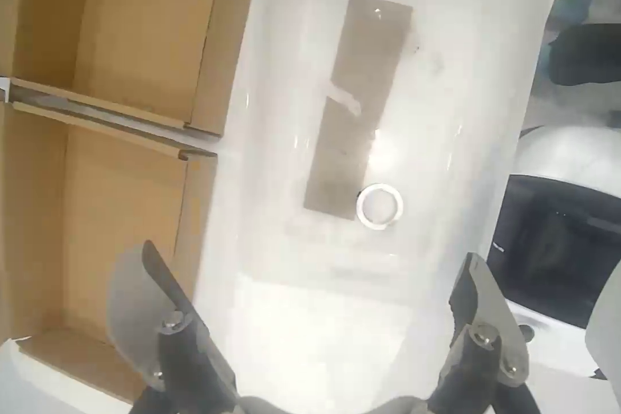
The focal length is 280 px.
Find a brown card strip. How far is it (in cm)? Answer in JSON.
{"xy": [375, 28], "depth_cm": 25.9}
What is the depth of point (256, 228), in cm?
32.2
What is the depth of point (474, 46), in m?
0.25
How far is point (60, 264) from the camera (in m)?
0.36
